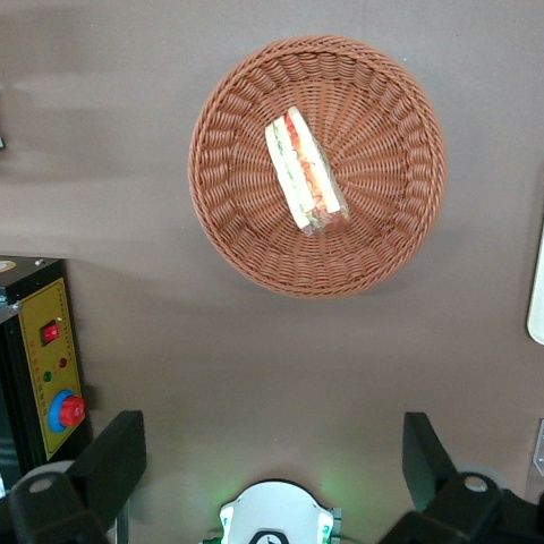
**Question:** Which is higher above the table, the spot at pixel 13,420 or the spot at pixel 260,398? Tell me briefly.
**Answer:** The spot at pixel 13,420 is higher.

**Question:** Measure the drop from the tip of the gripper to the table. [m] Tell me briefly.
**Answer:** I'd estimate 0.429 m.

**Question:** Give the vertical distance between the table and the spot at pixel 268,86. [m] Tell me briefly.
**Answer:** Its height is 0.020 m.

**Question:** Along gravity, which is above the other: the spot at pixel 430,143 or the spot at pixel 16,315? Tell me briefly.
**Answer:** It's the spot at pixel 16,315.

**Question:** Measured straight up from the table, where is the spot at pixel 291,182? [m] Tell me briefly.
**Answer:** It's 0.098 m up.

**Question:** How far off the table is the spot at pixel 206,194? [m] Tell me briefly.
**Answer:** It's 0.046 m up.

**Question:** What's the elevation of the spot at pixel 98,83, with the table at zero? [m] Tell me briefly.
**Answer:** Its height is 0.000 m.

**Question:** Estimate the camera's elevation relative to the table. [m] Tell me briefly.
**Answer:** The camera is at 0.566 m.

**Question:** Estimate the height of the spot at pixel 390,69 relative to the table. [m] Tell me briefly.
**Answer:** It's 0.055 m up.

